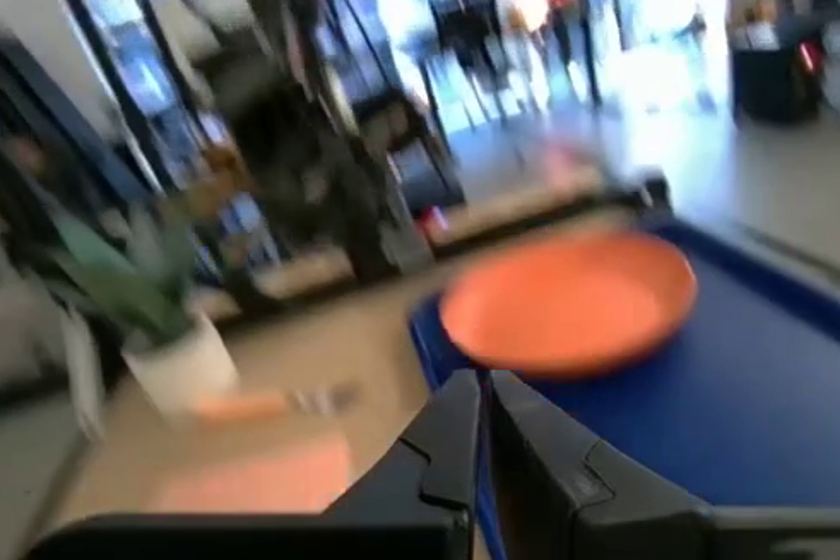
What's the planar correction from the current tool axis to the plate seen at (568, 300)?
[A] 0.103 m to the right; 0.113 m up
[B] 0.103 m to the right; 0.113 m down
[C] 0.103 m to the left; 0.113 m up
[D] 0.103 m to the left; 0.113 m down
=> B
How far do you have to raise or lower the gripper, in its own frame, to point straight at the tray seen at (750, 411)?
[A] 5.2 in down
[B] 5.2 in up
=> A
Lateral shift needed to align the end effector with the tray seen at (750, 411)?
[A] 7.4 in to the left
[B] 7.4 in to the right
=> B
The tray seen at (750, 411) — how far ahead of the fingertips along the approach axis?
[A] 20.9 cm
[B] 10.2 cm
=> A
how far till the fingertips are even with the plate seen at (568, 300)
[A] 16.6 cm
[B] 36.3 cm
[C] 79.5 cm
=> B
